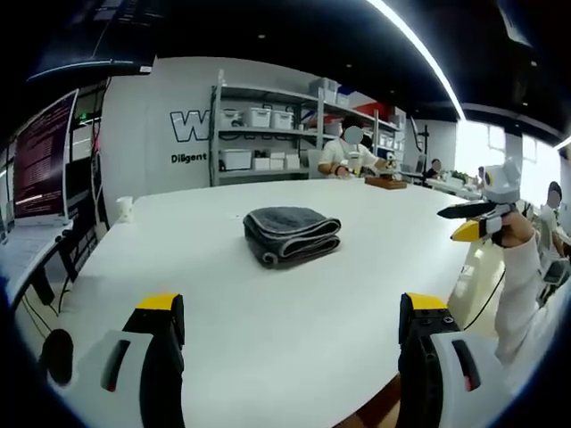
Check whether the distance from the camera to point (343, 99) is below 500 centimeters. yes
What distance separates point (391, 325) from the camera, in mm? 206 millimeters from the camera.
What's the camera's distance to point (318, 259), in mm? It's 382 millimeters away.
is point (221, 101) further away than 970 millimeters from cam yes
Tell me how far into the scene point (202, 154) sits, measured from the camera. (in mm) I'd estimate 2435 millimeters.
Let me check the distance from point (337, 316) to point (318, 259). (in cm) Estimated: 15.4 centimeters.
